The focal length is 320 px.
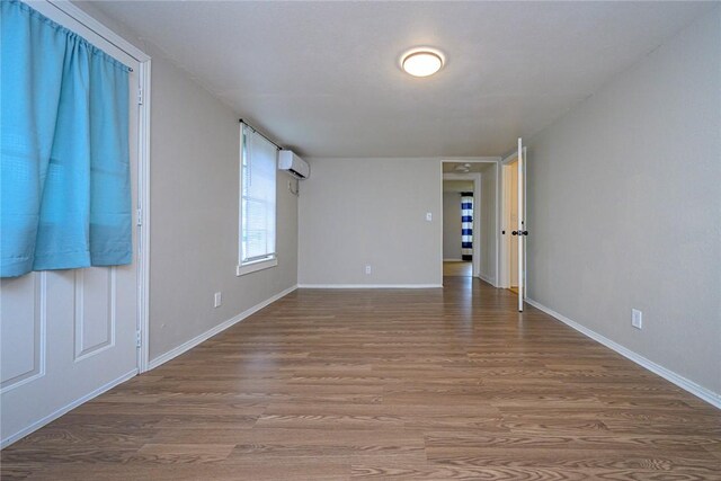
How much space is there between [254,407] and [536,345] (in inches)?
84.3

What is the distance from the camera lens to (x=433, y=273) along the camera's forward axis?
5.24 metres

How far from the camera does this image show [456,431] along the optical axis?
4.64 ft

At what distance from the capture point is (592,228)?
2721mm

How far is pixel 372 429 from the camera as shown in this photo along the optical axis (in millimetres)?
1431

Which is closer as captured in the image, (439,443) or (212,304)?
(439,443)

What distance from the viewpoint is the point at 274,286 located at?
423 centimetres

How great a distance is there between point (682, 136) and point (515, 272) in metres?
3.65

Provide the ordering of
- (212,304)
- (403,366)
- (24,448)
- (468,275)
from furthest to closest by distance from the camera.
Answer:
(468,275)
(212,304)
(403,366)
(24,448)

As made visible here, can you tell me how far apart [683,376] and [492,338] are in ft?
3.70

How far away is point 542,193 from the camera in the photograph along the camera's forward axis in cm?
365

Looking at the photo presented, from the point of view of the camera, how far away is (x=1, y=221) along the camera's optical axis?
1.23 meters

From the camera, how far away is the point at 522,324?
121 inches

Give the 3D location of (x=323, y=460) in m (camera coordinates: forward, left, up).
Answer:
(1.24, 0.14, -0.86)

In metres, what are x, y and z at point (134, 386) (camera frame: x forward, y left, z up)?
(1.82, 1.29, -0.84)

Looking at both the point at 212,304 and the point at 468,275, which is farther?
the point at 468,275

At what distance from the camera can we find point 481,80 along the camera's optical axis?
248 centimetres

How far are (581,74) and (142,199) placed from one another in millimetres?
3203

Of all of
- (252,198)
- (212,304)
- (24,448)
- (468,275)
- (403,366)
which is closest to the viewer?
(24,448)

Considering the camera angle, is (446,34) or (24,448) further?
(446,34)

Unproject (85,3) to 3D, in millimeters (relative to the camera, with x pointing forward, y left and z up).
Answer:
(1627, 1414, 1214)

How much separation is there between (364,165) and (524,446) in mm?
4468

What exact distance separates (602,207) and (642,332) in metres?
0.99
